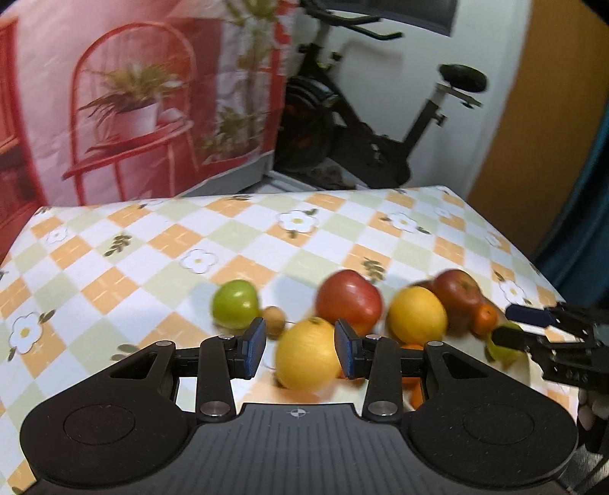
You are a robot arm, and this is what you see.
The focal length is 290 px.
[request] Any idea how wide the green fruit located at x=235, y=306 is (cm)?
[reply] about 4.3 centimetres
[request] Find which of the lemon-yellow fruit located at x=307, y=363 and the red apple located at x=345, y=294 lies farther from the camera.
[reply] the red apple
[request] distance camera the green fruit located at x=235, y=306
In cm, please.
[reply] about 23.9 centimetres
